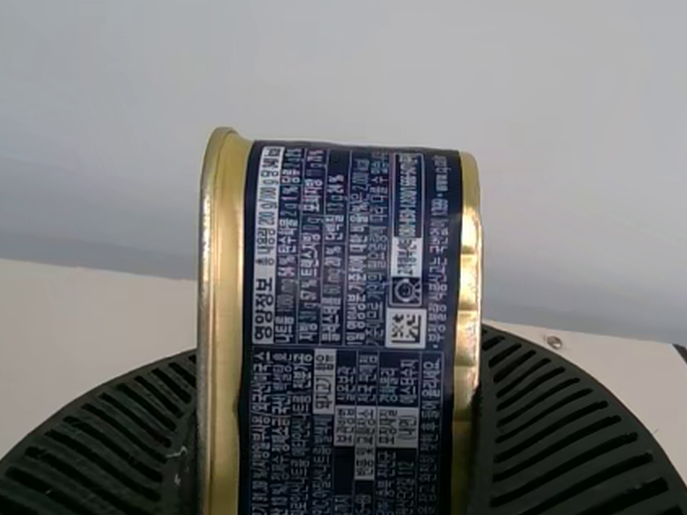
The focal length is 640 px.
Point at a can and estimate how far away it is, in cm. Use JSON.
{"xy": [341, 274], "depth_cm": 10.4}
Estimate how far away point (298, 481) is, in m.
0.106
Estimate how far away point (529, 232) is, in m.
0.523
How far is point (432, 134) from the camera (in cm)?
43.7
